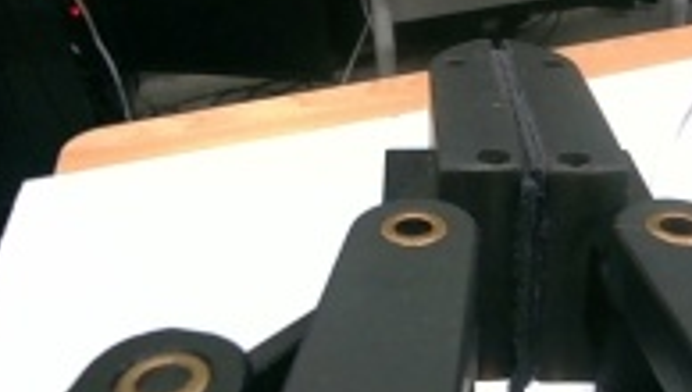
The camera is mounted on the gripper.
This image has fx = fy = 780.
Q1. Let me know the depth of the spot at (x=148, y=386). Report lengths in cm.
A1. 6.5

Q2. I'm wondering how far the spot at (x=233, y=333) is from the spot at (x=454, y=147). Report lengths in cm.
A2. 23.2

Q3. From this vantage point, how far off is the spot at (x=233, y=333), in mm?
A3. 308

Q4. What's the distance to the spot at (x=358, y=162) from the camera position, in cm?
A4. 41.0

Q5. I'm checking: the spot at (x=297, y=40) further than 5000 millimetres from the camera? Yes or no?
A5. No.

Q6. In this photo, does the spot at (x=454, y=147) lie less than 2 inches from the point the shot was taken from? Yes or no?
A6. No.

